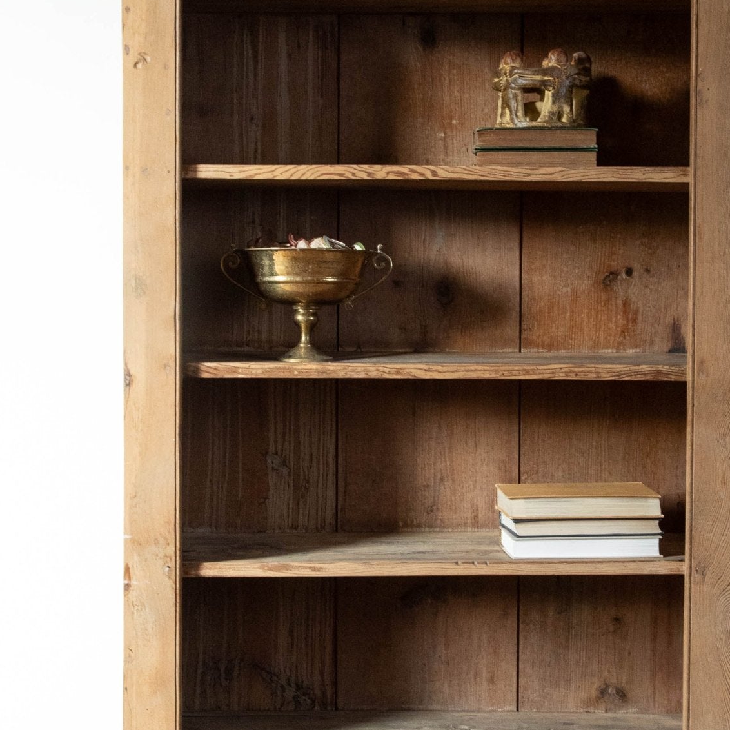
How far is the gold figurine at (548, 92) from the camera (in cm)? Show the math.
Endpoints: (492, 81), (591, 81)
Real size ~ 18.1 cm
Size in pixels = 591 - 492 = 99 px
Focal length ~ 1260 px
Depth = focal length * real size / size in pixels = 1260 * 18.1 / 99 = 230.4 cm
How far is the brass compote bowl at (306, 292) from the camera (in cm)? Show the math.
Endpoints: (220, 267), (392, 267)
Real size ~ 31.1 cm
Size in pixels = 392 - 220 = 172 px
Depth = focal length * real size / size in pixels = 1260 * 31.1 / 172 = 227.8 cm
